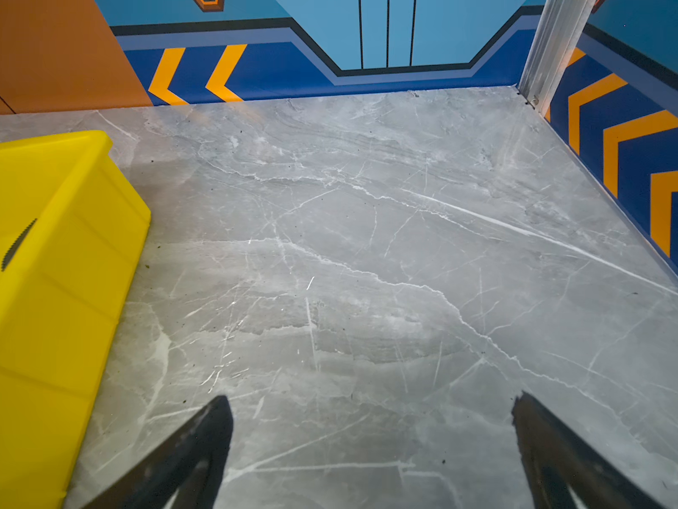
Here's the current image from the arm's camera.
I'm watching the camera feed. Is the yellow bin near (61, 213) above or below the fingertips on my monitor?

above

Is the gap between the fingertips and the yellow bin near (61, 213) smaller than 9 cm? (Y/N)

N

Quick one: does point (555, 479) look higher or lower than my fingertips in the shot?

lower

